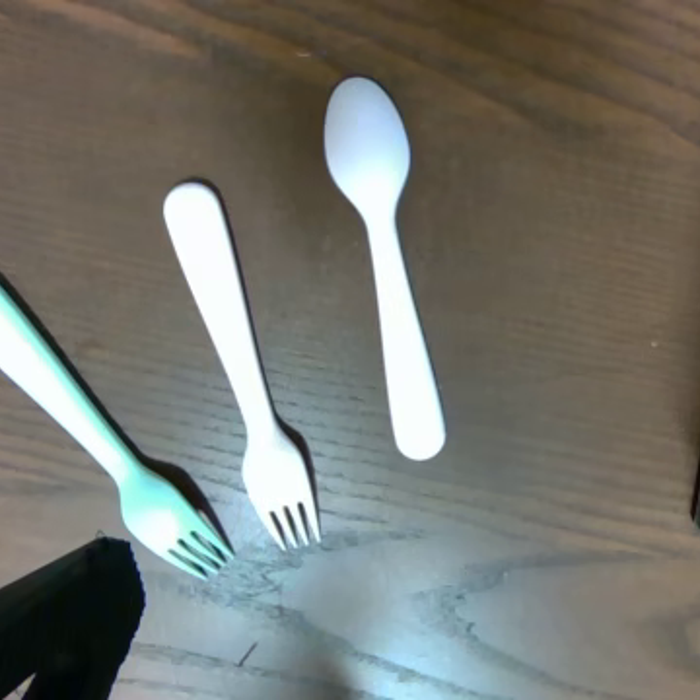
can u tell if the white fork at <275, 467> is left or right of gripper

Left

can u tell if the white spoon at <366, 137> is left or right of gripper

Left

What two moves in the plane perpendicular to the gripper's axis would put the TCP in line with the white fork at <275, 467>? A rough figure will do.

Left 3 in, down 4 in

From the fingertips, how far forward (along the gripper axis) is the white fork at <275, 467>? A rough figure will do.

Approx. 6 in

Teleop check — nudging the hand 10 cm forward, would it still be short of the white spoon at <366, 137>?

Yep

